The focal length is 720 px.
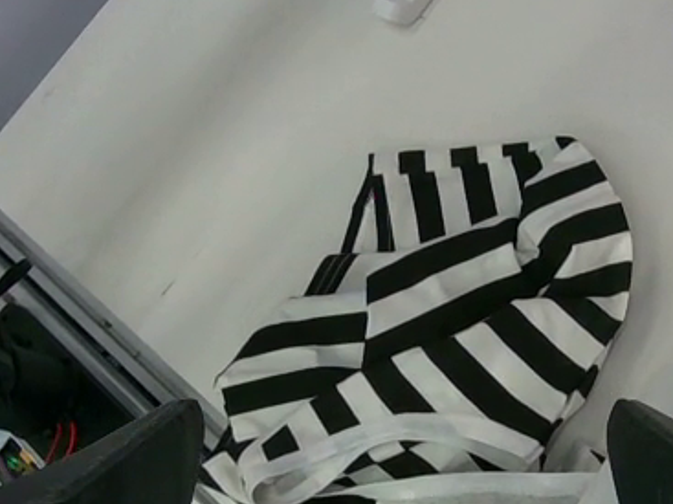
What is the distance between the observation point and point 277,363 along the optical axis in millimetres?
473

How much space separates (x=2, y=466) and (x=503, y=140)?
1.527 ft

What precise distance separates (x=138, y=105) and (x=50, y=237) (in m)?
0.14

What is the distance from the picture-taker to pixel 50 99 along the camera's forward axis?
73.0cm

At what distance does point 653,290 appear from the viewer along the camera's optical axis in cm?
43.8

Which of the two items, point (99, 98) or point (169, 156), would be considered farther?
point (99, 98)

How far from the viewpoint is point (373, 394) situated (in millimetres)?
427

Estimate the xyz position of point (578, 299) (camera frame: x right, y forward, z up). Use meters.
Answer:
(0.144, 0.415, -0.028)

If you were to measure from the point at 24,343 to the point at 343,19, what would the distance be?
37.2cm

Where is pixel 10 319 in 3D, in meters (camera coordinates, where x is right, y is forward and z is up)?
(-0.269, 0.621, -0.058)

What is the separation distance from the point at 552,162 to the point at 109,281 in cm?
37.0

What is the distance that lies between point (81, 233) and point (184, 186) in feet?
0.34

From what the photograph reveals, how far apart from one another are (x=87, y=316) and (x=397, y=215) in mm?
278

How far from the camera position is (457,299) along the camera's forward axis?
43.9 centimetres

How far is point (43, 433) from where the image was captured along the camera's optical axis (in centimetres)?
55.4

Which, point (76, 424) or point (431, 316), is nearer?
point (431, 316)

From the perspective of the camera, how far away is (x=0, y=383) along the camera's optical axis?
488 millimetres

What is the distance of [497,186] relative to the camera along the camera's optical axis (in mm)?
508

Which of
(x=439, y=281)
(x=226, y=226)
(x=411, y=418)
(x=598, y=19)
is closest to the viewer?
(x=411, y=418)

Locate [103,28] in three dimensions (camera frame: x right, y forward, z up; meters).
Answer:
(-0.222, 0.740, 0.213)

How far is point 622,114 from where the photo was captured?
0.49 m

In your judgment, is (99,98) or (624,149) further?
(99,98)

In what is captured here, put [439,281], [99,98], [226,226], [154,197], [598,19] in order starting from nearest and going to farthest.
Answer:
[439,281]
[598,19]
[226,226]
[154,197]
[99,98]
